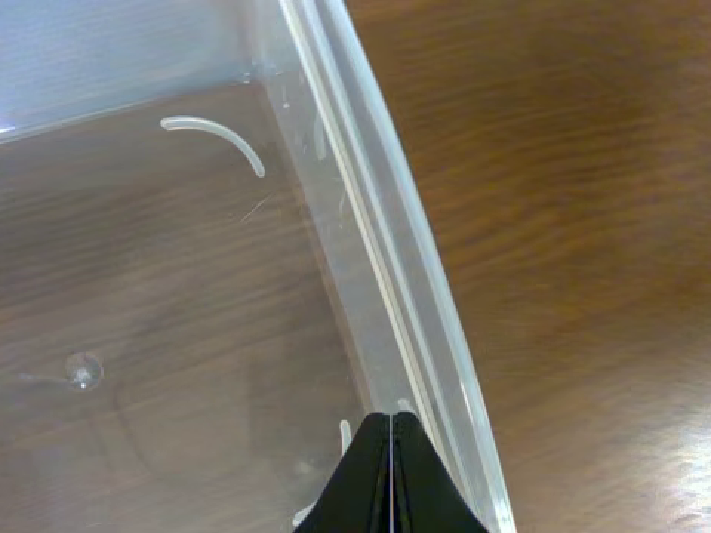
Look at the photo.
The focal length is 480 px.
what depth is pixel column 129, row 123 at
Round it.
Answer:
17 cm
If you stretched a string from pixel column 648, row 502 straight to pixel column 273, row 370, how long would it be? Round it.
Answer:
15 cm
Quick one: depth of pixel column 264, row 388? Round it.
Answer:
17 cm
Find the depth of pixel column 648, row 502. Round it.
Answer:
18 cm
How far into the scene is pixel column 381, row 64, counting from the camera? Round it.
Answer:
18 cm
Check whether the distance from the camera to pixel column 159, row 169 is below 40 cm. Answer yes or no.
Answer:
Yes
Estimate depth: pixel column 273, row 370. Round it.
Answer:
17 cm
